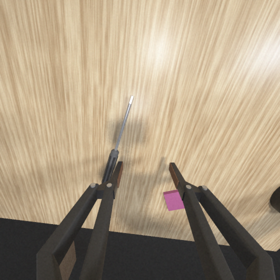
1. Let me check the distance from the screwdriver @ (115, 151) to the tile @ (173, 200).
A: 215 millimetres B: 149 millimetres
B
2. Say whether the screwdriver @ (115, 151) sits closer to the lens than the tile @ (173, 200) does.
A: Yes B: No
A
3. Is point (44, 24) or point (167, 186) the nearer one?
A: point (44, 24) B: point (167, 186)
A
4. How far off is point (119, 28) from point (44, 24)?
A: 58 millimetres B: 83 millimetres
B
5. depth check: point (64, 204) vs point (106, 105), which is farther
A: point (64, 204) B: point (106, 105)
A
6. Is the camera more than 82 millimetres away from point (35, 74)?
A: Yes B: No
A
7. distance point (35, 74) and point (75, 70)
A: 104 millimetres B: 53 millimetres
B
